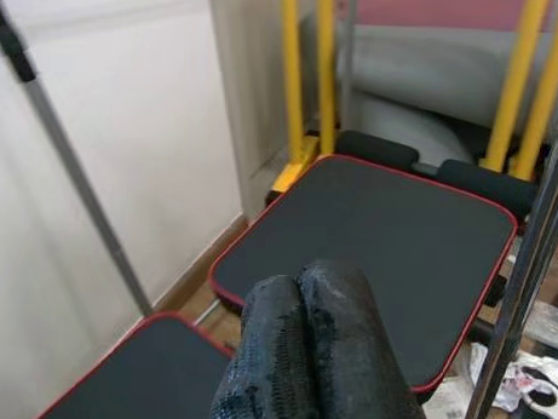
1. Depth order question: does the point at x=10, y=168 come after the point at x=523, y=50 going away from the camera? (yes/no)
No
2. What is the distance between the camera and the point at x=329, y=116? (in cm) Digits only.
124.7
3. Estimate depth: the point at x=529, y=19. (in cm) Digits only.
93.6
4. The point at x=10, y=168 and the point at x=240, y=353: distance? (in cm) Digits only.
68.0
5. Tell me the distance from the viewpoint to the point at x=235, y=408. (in cm) Digits only.
6.5
6. In terms of depth, which comes first from the camera: the point at x=309, y=132 or the point at x=240, y=353?
point at x=240, y=353
